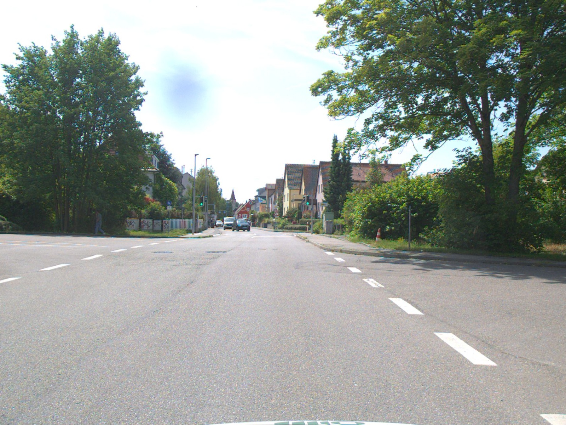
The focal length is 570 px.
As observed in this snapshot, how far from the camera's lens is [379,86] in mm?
22976

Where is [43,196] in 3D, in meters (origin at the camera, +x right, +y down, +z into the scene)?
(-16.37, -1.07, 39.22)

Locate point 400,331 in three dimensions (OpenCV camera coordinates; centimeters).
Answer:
(156, 151, 758)

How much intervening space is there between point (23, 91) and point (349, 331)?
134 feet

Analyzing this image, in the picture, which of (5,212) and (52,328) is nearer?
(52,328)

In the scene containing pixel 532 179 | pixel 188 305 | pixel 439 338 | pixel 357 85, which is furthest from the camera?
pixel 532 179

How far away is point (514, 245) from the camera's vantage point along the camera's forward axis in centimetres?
1995

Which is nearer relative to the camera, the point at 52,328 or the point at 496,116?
the point at 52,328

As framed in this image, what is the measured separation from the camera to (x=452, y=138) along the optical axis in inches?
955

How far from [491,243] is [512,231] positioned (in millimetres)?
835

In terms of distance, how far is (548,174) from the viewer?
94.7 feet

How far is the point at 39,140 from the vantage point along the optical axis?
38063mm

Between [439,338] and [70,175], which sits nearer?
[439,338]

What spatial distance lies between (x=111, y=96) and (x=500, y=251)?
99.6 ft

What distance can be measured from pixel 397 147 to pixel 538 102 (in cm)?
601

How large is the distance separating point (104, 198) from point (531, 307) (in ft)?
118

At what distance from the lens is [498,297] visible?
10.7m

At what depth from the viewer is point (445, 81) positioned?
74.3ft

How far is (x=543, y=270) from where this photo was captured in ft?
51.5

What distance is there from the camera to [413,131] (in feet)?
81.3

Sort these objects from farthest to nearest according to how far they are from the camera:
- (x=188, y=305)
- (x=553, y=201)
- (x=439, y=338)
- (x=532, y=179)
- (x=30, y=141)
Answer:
(x=30, y=141) → (x=532, y=179) → (x=553, y=201) → (x=188, y=305) → (x=439, y=338)

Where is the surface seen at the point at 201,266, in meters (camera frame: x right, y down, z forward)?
(-2.22, 1.42, 15.64)

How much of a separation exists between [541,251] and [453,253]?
5083 millimetres
